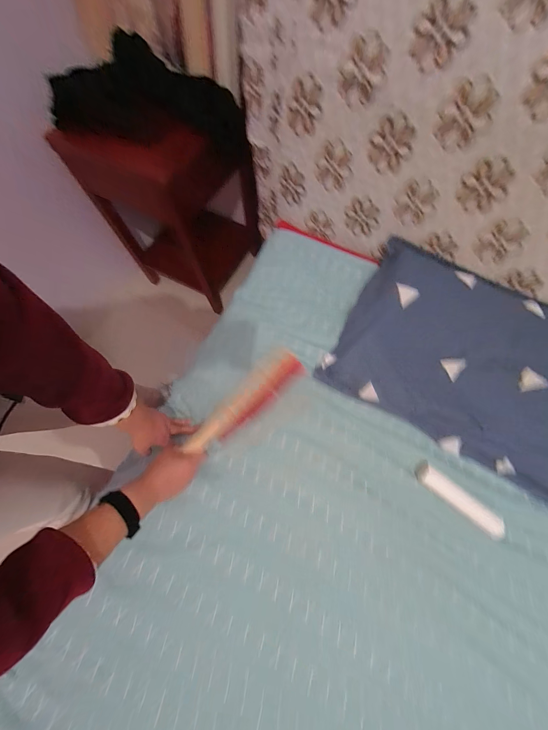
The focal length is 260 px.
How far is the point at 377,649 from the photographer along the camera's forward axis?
474 millimetres

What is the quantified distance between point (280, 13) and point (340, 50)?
16.5 cm

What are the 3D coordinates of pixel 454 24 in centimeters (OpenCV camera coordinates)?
(27.9, -52.7, 39.8)

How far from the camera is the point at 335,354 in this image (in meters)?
0.650

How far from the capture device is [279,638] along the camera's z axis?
489 millimetres

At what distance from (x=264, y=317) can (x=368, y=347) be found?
276mm

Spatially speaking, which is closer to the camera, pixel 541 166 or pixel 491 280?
pixel 541 166

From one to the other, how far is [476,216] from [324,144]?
35.4cm

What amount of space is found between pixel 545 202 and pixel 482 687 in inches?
35.28

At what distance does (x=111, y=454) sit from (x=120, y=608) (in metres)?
0.840

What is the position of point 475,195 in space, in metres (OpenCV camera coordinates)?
(0.404, -0.340, 0.517)

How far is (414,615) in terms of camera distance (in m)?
0.490

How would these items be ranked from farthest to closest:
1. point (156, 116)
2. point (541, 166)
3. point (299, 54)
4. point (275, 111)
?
point (156, 116) > point (275, 111) > point (299, 54) > point (541, 166)

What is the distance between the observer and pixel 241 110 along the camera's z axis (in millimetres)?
761

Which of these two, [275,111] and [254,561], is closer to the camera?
[254,561]

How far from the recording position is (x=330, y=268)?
0.711m

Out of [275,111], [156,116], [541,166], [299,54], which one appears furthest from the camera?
[156,116]

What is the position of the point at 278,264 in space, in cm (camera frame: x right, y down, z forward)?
(1.3, -27.9, 71.2)

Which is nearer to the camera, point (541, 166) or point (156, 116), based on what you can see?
point (541, 166)

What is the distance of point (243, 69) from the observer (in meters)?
0.605

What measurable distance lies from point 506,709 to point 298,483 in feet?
1.719

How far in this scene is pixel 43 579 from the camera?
0.994 ft

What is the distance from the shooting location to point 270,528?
543mm
